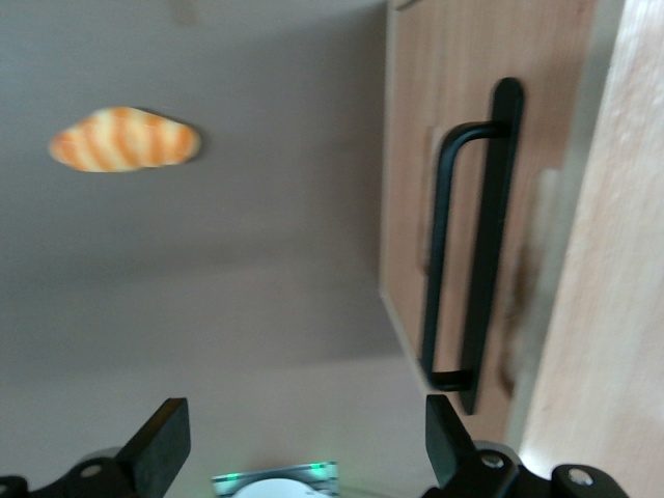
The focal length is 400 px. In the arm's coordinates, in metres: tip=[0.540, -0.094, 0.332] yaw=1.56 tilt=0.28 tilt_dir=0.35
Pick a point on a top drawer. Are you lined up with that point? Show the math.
Top drawer: at (415, 156)
Where the gripper would land: (292, 181)
Error right in the image ≈ 0.109 m
Error up in the image ≈ 0.046 m
Image right, in the arm's axes = (cos(yaw), sin(yaw)) = (cos(1.56), sin(1.56)) = (0.011, 1.000)
Image up, in the arm's axes = (-sin(yaw), cos(yaw)) = (-1.000, 0.011)
Move = error right * image right + error up * image up = 0.109 * (0.011, 1.000) + 0.046 * (-1.000, 0.011) = (-0.045, 0.110) m
Goal = tip + move = (0.540, -0.094) + (-0.045, 0.110) = (0.495, 0.016) m
Length of the move = sqrt((-0.045)^2 + 0.110^2) = 0.119 m
Lined up (within 0.02 m)? 0.119 >= 0.02, so no
